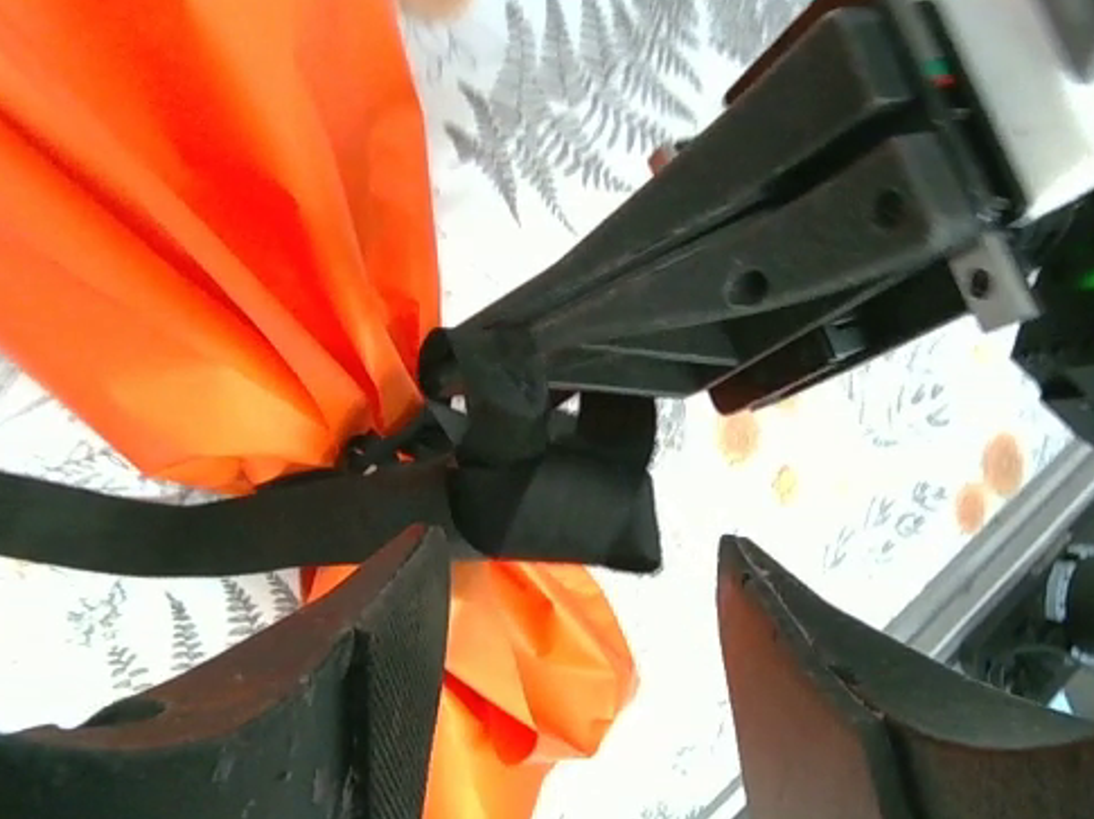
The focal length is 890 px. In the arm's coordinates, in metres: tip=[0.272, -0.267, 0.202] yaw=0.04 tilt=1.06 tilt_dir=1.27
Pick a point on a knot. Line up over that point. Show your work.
Knot: pixel (544, 502)
Going straight down, the gripper lands at: (311, 534)
Offset right in the image ≈ 0.024 m
Offset up in the image ≈ 0.009 m
Image right, in the arm's axes = (cos(yaw), sin(yaw)) = (cos(0.04), sin(0.04)) = (0.999, 0.040)
Image up, in the arm's axes = (-sin(yaw), cos(yaw)) = (-0.040, 0.999)
Move = offset right * image right + offset up * image up = 0.024 * (0.999, 0.040) + 0.009 * (-0.040, 0.999) = (0.024, 0.010) m
New position = tip + move = (0.272, -0.267) + (0.024, 0.010) = (0.296, -0.257) m
Distance to move = sqrt(0.024^2 + 0.010^2) = 0.026 m
Already lined up (within 0.02 m)? 0.026 >= 0.02, so no
